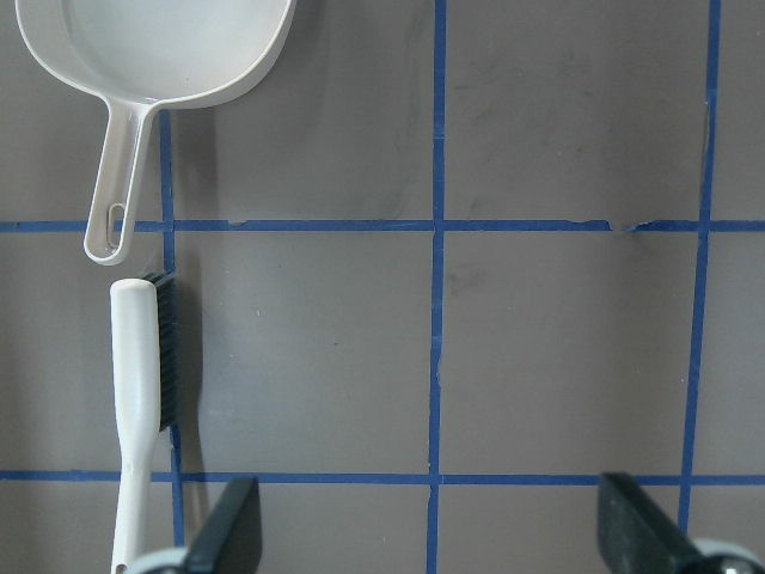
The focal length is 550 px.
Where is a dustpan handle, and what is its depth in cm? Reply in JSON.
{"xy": [121, 170], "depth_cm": 44.9}
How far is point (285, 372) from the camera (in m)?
0.515
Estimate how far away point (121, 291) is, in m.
0.452
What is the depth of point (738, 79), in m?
0.479
